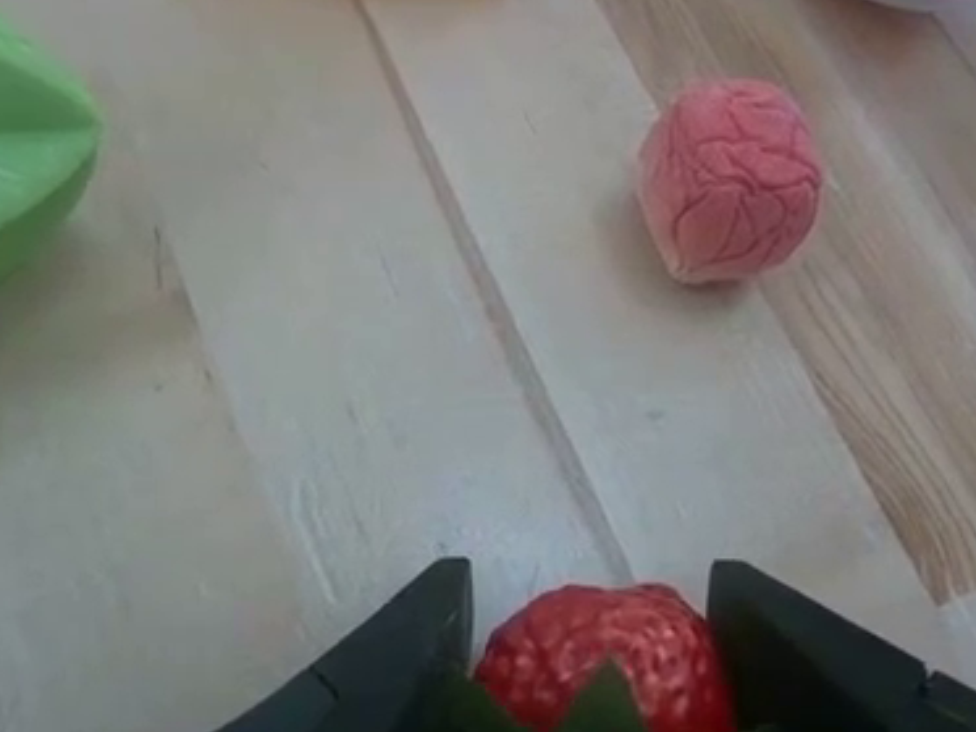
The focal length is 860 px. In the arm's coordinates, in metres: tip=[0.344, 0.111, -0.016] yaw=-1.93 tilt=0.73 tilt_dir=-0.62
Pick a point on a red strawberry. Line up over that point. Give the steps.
Red strawberry: pixel (596, 651)
Spot straight below the gripper: (593, 594)
Gap right in the image ≈ -0.006 m
Gap up in the image ≈ -0.009 m
Image right, in the arm's axes = (cos(yaw), sin(yaw)) = (cos(-1.93), sin(-1.93)) = (-0.352, -0.936)
Image up, in the arm's axes = (-sin(yaw), cos(yaw)) = (0.936, -0.352)
Move = gap right * image right + gap up * image up = -0.006 * (-0.352, -0.936) + (-0.009) * (0.936, -0.352) = (-0.006, 0.009) m
Target = tip + move = (0.344, 0.111) + (-0.006, 0.009) = (0.338, 0.120) m
Length of the move = sqrt((-0.006)^2 + 0.009^2) = 0.011 m
Lined up before moving (within 0.02 m)? 0.011 < 0.02, so yes
